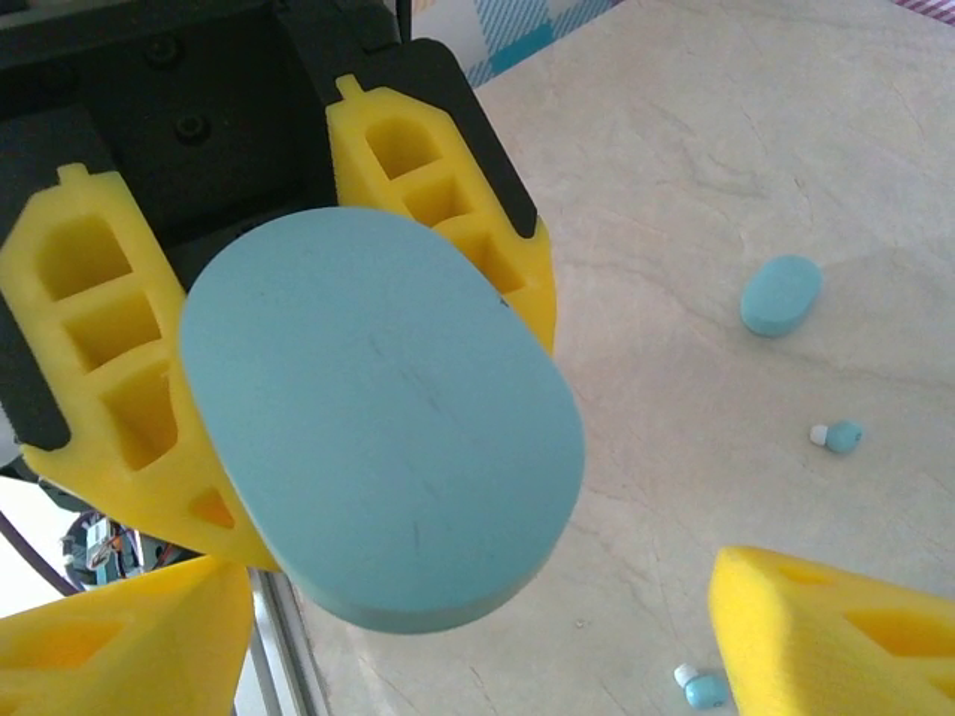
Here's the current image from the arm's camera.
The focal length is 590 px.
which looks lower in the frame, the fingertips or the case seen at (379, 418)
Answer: the fingertips
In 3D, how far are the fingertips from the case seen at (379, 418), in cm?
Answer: 4.0 centimeters
